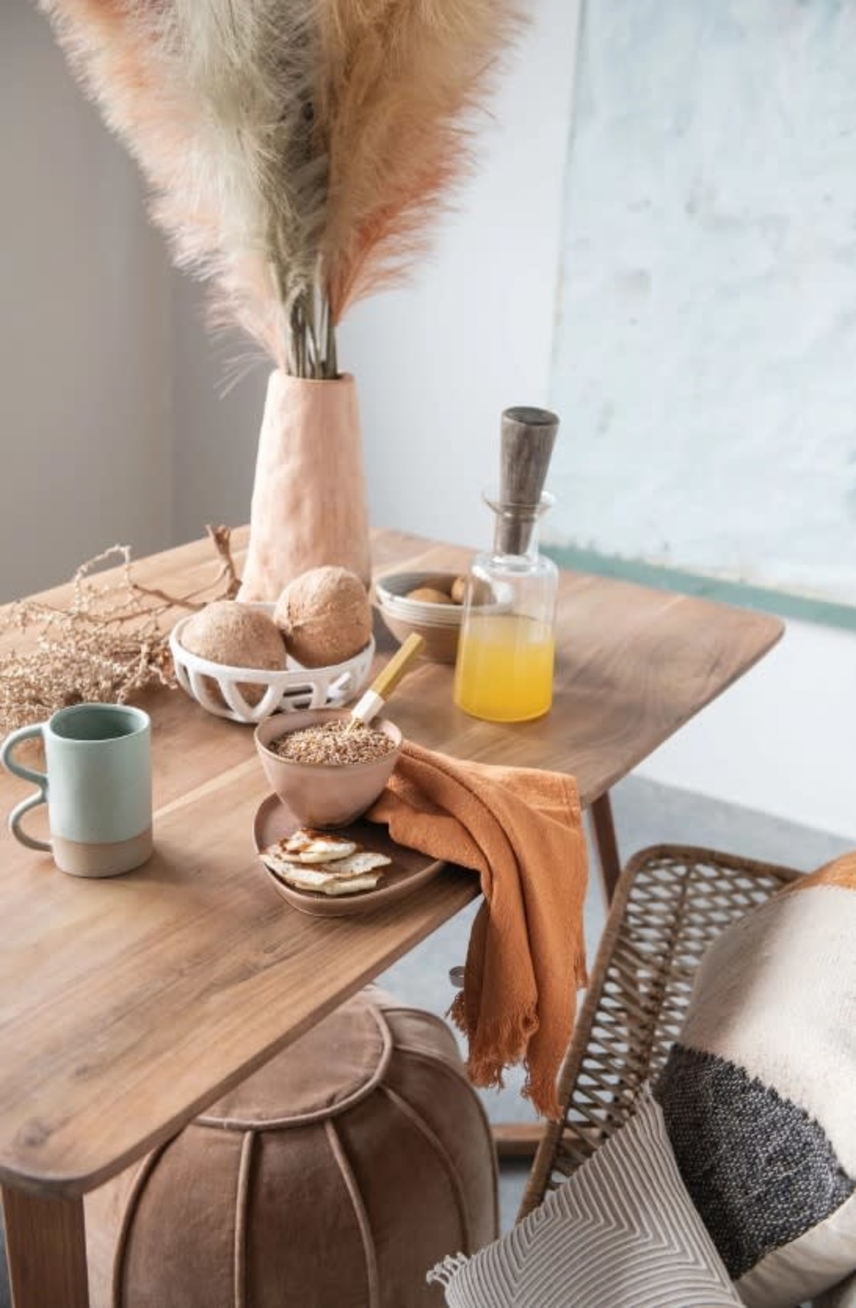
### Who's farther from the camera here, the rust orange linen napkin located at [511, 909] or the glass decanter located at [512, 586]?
The glass decanter.

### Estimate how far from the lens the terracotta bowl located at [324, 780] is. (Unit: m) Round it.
1.6m.

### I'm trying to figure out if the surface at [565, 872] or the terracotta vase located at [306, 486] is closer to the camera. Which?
The surface at [565, 872].

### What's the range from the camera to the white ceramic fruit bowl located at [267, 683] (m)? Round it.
1.8m.

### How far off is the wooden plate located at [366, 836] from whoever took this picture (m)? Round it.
1.6m.

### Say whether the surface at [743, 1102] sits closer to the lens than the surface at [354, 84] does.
Yes.

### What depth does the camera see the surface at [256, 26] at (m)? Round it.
1.8m.

